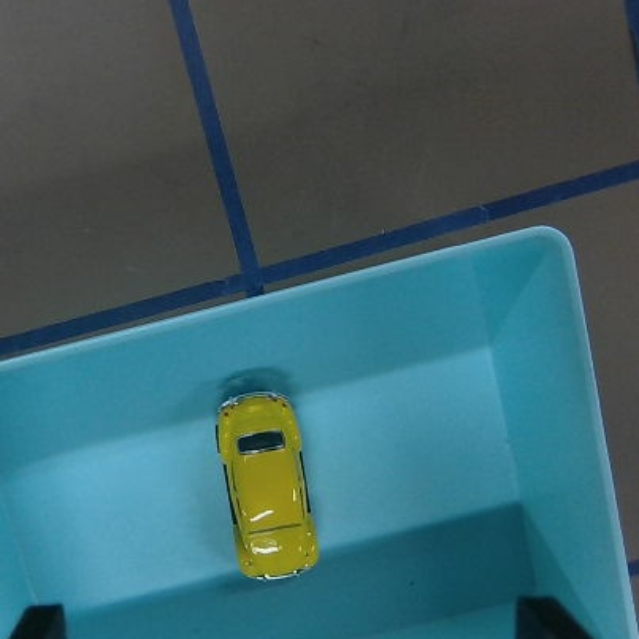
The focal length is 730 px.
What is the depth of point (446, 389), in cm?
42.8
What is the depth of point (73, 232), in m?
0.413
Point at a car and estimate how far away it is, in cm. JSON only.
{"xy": [257, 435], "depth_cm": 40.2}
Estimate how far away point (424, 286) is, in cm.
41.8
